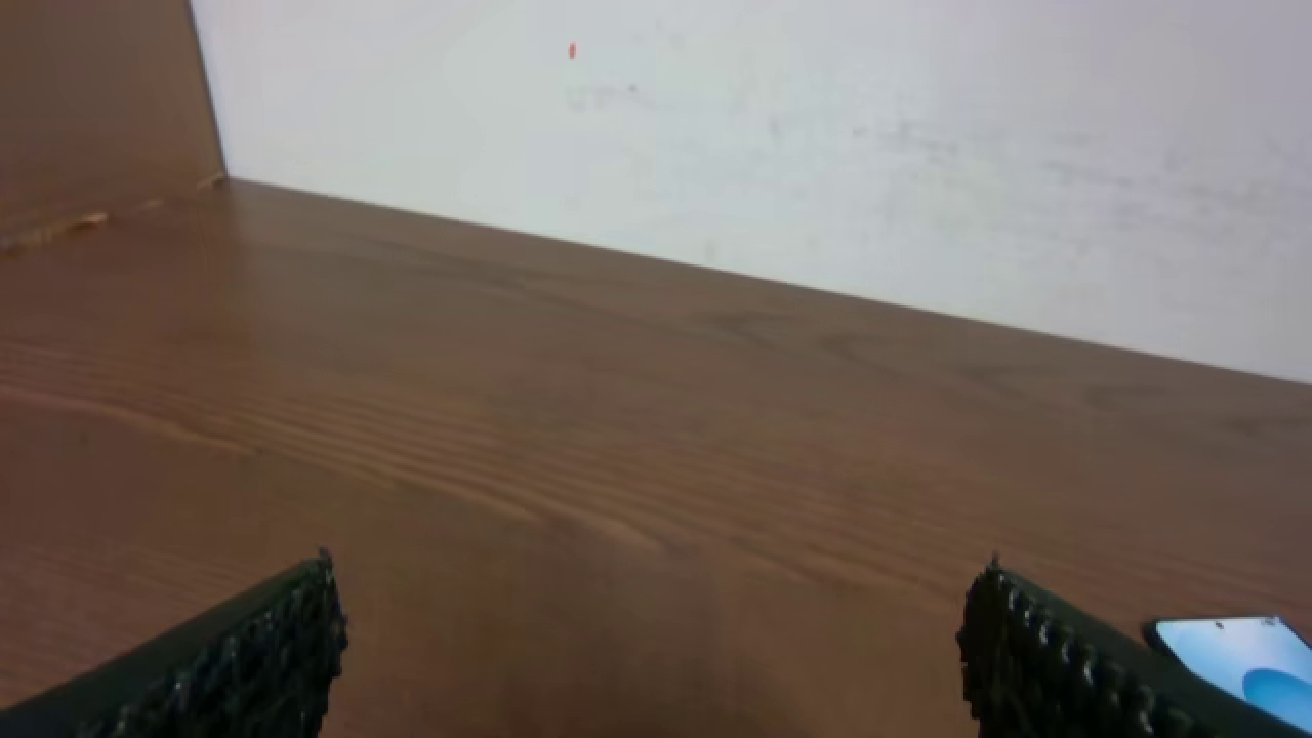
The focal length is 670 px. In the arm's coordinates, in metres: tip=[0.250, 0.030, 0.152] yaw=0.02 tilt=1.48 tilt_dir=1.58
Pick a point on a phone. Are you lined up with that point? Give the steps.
Phone: at (1245, 652)
Where the gripper would land if it went straight down: below the picture
Gap right in the picture ≈ 0.288 m
Gap up in the picture ≈ 0.125 m
Picture right, in the arm's axes = (cos(yaw), sin(yaw)) = (cos(0.02), sin(0.02)) = (1.000, 0.020)
Picture up, in the arm's axes = (-sin(yaw), cos(yaw)) = (-0.020, 1.000)
Move = gap right × picture right + gap up × picture up = 0.288 × (1.000, 0.020) + 0.125 × (-0.020, 1.000) = (0.285, 0.131) m
Goal = tip + move = (0.250, 0.030) + (0.285, 0.131) = (0.535, 0.161) m
Length of the move = √(0.285² + 0.131²) = 0.314 m
Lined up (within 0.02 m)? 0.314 ≥ 0.02, so no
